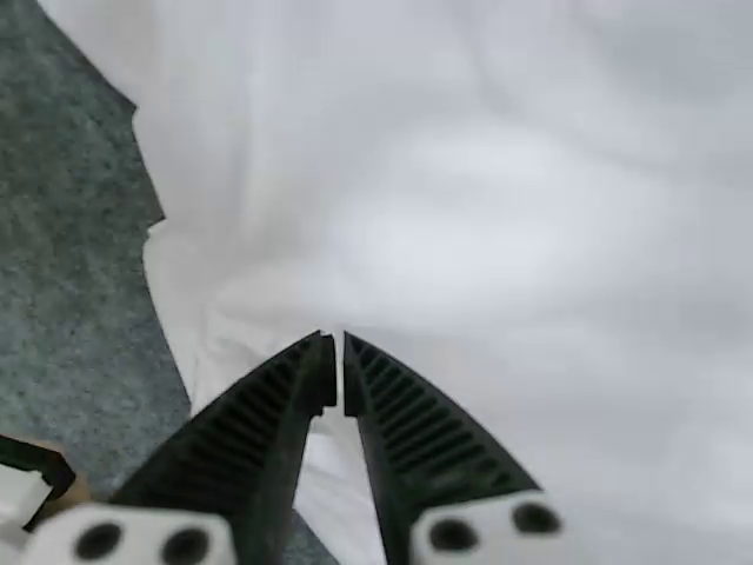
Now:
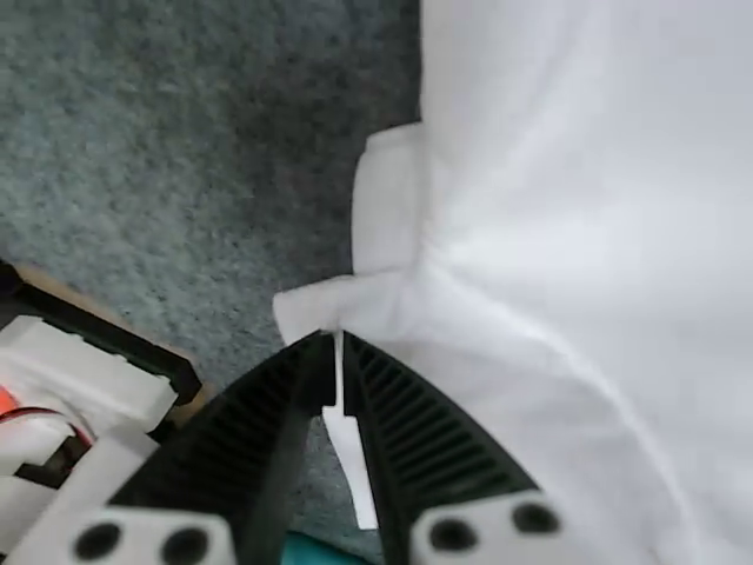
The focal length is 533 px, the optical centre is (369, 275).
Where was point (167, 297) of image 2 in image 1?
[25, 391]
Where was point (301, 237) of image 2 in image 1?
[122, 315]
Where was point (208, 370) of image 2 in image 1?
[76, 456]
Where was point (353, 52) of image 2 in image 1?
[122, 171]
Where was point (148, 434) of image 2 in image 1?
[24, 528]
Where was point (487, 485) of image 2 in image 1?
on the gripper
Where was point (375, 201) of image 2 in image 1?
[171, 276]
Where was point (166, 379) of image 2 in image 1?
[38, 473]
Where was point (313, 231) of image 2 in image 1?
[130, 308]
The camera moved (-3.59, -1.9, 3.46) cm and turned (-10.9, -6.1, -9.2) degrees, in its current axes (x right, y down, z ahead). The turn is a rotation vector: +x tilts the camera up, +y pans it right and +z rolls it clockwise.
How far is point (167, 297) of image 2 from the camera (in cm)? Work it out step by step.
Same point in image 1: (25, 391)
Lens distortion: small
Without the rotation = (25, 391) rotated by (10.9, 6.1, 9.2) degrees = (99, 237)
Shift in x = 99 - 167 = -68 px
Pixels from centre = 99 - 369 = -270 px
Depth = (focal length * move right - pixels from centre * move ahead) / shift = (533 * (-3.59) - (-270) * 3.46) / (-68) = (-1913.47 - (-934.2)) / (-68) = -979.27 / (-68) = 14.4 cm
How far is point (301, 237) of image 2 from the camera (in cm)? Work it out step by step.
Same point in image 1: (122, 315)
Lens distortion: small
Without the rotation = (122, 315) rotated by (10.9, 6.1, 9.2) degrees = (191, 180)
Shift in x = 191 - 301 = -110 px
Pixels from centre = 191 - 369 = -178 px
Depth = (focal length * move right - pixels from centre * move ahead) / shift = (533 * (-3.59) - (-178) * 3.46) / (-110) = (-1913.47 - (-615.88)) / (-110) = -1297.59 / (-110) = 11.8 cm
